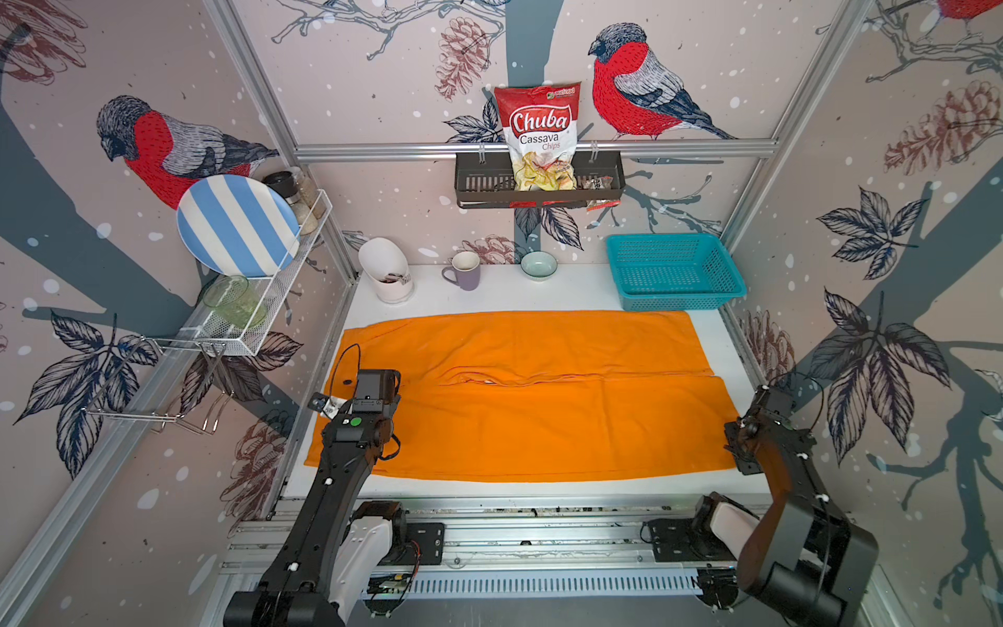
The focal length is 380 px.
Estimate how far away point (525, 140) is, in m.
0.829
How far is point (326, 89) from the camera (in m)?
0.857
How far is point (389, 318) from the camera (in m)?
1.123
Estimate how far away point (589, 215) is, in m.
1.160
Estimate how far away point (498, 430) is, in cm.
90.1
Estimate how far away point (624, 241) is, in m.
1.185
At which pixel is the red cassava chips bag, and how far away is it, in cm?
(540, 121), 81.3 cm
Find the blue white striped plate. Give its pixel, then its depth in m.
(243, 228), 0.750 m
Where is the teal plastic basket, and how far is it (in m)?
(666, 271), 1.235 m
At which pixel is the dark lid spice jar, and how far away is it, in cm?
(283, 181), 80.5 cm
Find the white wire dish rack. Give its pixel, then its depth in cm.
(202, 332), 64.9 cm
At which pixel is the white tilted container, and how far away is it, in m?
(385, 263), 1.099 m
